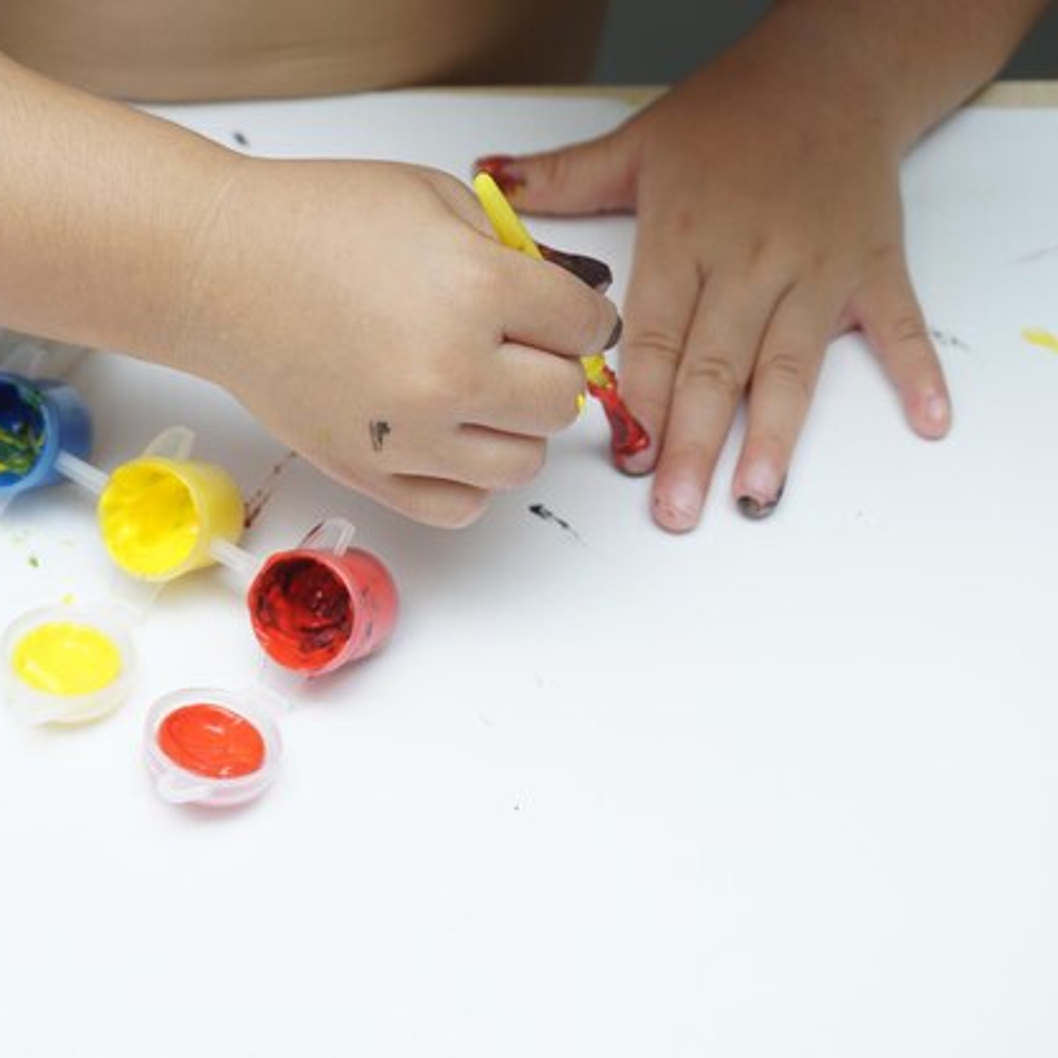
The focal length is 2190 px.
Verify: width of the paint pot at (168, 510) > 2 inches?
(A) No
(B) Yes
A
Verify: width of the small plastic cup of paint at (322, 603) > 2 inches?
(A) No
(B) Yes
A
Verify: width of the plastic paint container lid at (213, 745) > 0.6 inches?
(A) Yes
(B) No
A
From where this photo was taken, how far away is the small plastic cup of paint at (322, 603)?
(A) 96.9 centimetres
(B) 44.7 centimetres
B
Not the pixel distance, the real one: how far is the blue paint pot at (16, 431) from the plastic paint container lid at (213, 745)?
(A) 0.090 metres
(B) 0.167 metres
A
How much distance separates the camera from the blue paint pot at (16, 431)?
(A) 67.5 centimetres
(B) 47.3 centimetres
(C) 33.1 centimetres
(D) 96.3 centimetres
B
